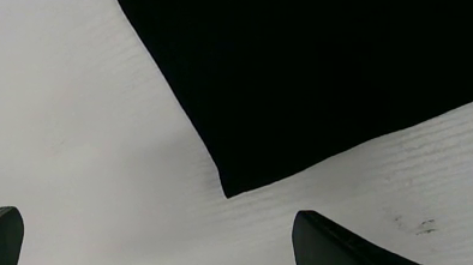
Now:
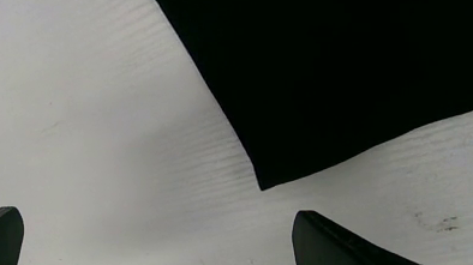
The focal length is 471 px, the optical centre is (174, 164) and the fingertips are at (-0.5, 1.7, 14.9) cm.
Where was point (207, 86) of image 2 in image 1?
[182, 108]
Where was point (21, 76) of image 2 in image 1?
[26, 98]
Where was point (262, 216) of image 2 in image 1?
[253, 223]
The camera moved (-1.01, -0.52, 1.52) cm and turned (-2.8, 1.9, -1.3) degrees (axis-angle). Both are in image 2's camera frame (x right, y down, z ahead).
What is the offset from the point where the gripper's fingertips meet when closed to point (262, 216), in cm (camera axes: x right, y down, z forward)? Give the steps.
Match in image 1: (253, 223)
Lens distortion: small
With the camera's turn undone = (253, 223) rotated by (2.8, -1.9, 1.3) degrees = (236, 201)
Shift in x = 236 - 262 = -26 px
Pixels from centre = 236 - 174 = 62 px
Depth = (focal length * move right - pixels from centre * move ahead) / shift = (471 * (-1.01) - 62 * 1.52) / (-26) = (-475.71 - 94.24) / (-26) = -569.95 / (-26) = 21.9 cm
Right of the camera = (x - centre x) * depth / focal length = (262 - 174) * 21.9 / 471 = 4.1 cm
Down from the camera = (y - centre y) * depth / focal length = (216 - 164) * 21.9 / 471 = 2.4 cm
Offset = (right, down, depth) - fingertips = (4.1, 2.4, 21.9) - (-0.5, 1.7, 14.9) = (4.6, 0.7, 7.0) cm
Is that point where the fingertips would close? no
